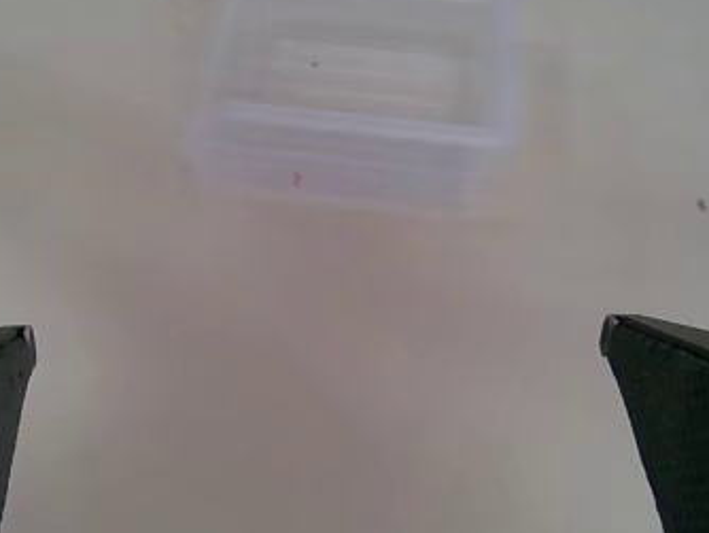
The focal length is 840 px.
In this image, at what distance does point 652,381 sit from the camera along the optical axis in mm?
97

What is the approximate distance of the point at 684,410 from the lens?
90mm

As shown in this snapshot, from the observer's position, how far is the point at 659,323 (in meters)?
0.10

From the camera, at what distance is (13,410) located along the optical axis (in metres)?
0.09

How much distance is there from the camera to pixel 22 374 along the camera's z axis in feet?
0.32

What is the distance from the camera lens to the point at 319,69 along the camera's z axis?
1.055 feet
